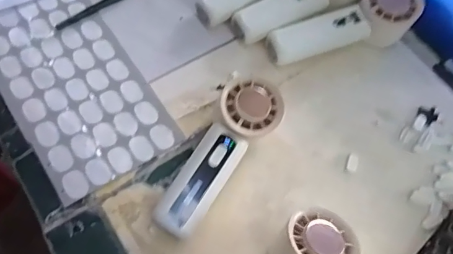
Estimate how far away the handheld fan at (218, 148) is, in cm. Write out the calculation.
Edges: (265, 80), (175, 236)
Real size ≈ 16.0 cm
Apparent size = √((265 − 175)² + (236 − 80)²) = 180 px
Focal length ≈ 440 px
Distance = focal length × real size / apparent size = 440 × 16.0 / 180 = 39.1 cm
